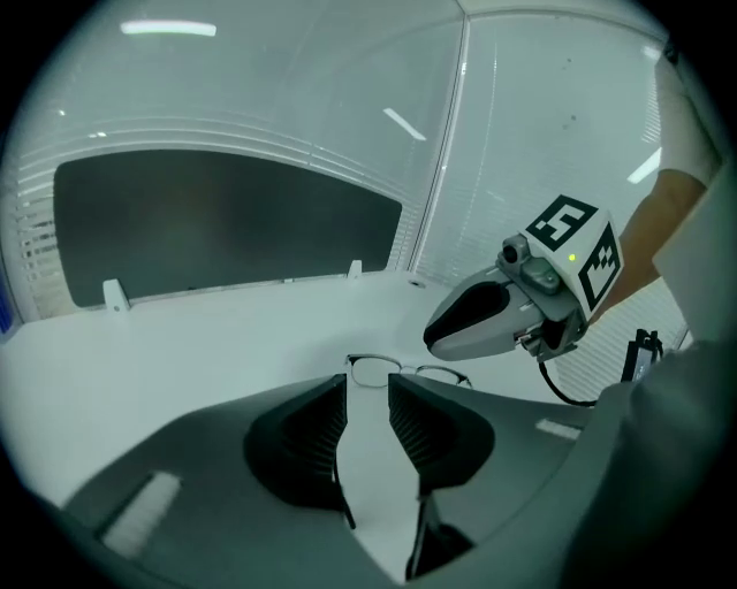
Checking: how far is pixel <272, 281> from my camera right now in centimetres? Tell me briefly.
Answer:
Measured from the camera, pixel <272, 281> is 35.5 cm away.
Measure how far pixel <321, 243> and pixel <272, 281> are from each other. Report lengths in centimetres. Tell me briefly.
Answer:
The straight-line distance between pixel <321, 243> and pixel <272, 281> is 14.3 cm.
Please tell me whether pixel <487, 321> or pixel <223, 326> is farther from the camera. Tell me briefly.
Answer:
Between pixel <487, 321> and pixel <223, 326>, the one lying at greater depth is pixel <223, 326>.
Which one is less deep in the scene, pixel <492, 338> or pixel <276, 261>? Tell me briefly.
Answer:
Between pixel <492, 338> and pixel <276, 261>, the one more in the foreground is pixel <492, 338>.
